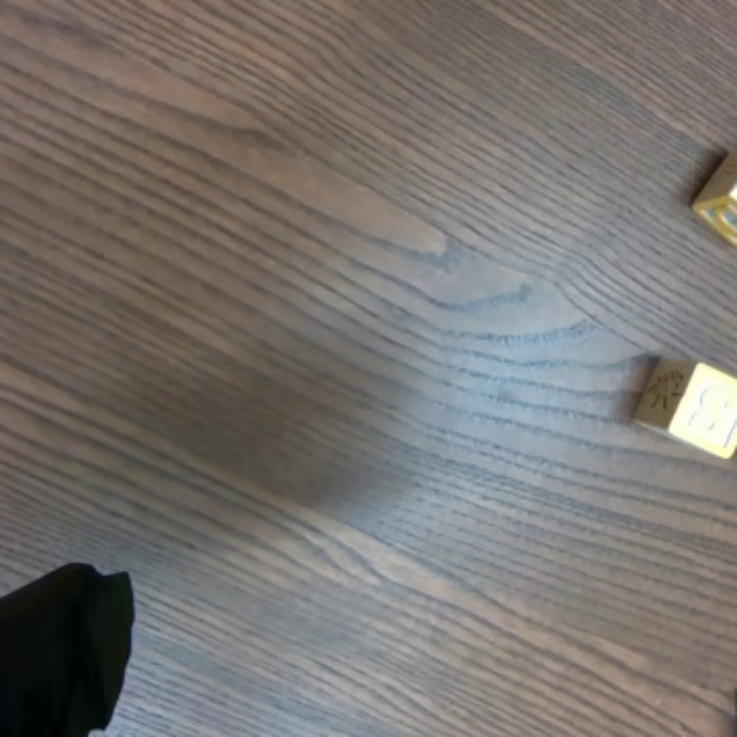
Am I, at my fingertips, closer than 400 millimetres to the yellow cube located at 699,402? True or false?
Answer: true
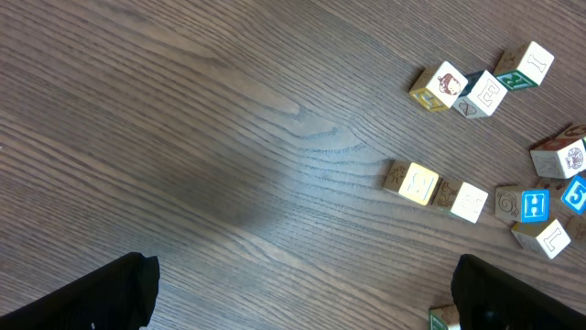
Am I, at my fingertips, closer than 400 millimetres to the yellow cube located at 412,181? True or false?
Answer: true
